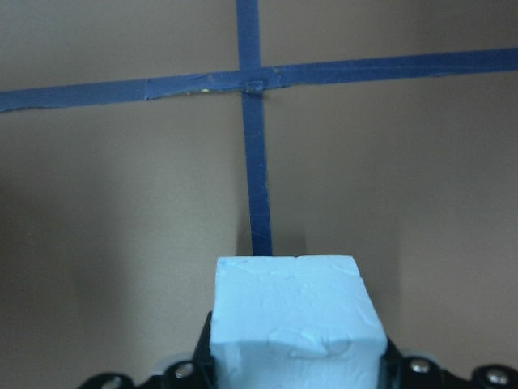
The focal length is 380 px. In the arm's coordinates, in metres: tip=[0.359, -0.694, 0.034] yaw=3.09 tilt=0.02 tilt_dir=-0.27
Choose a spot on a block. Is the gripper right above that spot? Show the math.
Block: pixel (295, 324)
Spot straight below the gripper: (288, 330)
Gap right in the image ≈ 0.001 m
Gap up in the image ≈ 0.016 m
Image right, in the arm's axes = (cos(yaw), sin(yaw)) = (cos(3.09), sin(3.09)) = (-0.999, 0.052)
Image up, in the arm's axes = (-sin(yaw), cos(yaw)) = (-0.052, -0.999)
Move = gap right × image right + gap up × image up = 0.001 × (-0.999, 0.052) + 0.016 × (-0.052, -0.999) = (-0.002, -0.016) m
Goal = tip + move = (0.359, -0.694) + (-0.002, -0.016) = (0.357, -0.710) m
Distance to move = √((-0.002)² + (-0.016)²) = 0.016 m
Lined up (within 0.02 m)? 0.016 < 0.02, so yes
